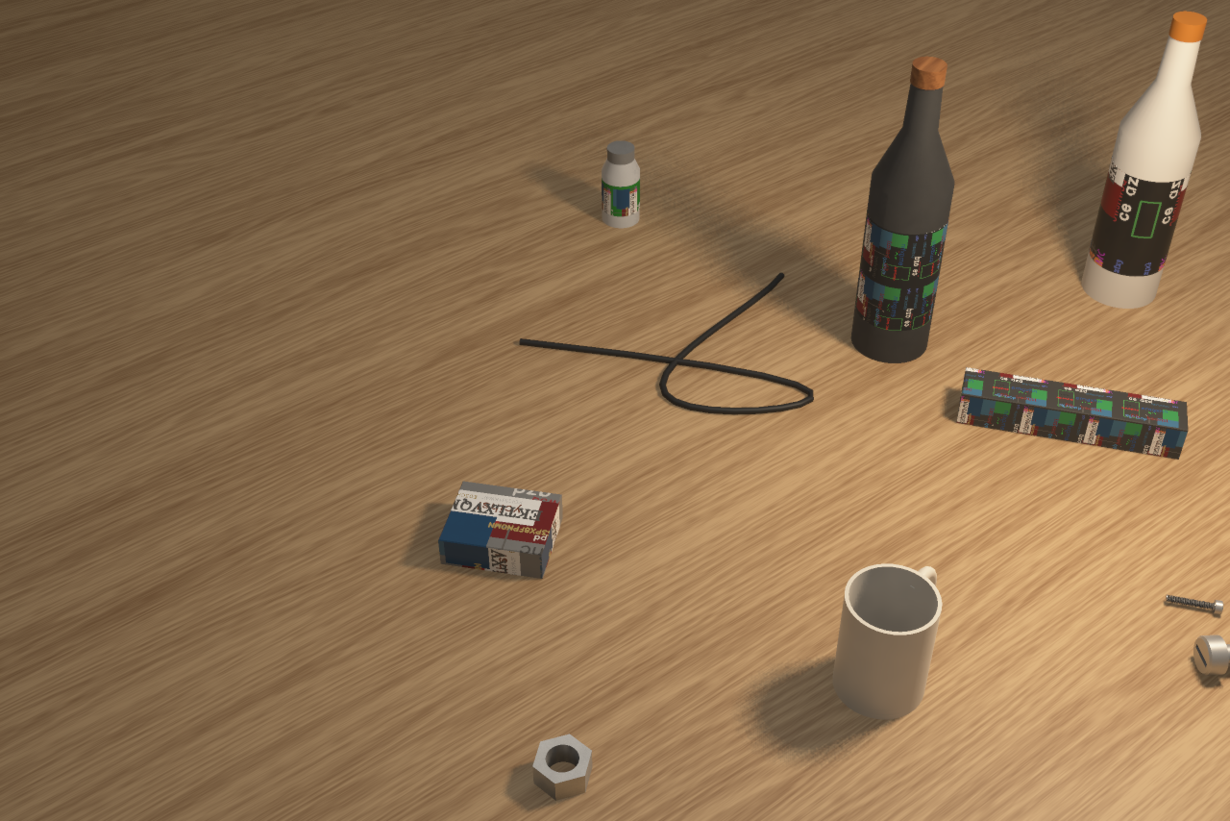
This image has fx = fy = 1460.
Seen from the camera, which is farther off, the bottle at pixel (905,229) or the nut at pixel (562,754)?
The bottle, it's more distant.
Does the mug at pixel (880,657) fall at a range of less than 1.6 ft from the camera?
no
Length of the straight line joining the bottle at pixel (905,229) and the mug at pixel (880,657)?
Looks like 1.5 ft.
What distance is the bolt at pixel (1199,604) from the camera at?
Depth: 3.9 ft.
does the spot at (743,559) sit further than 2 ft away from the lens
yes
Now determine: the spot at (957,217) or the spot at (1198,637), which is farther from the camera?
I'd go with the spot at (957,217).
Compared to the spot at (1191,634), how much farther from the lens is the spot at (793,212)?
Close to 1.6 ft.
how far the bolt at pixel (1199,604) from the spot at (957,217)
Just about 2.0 ft.
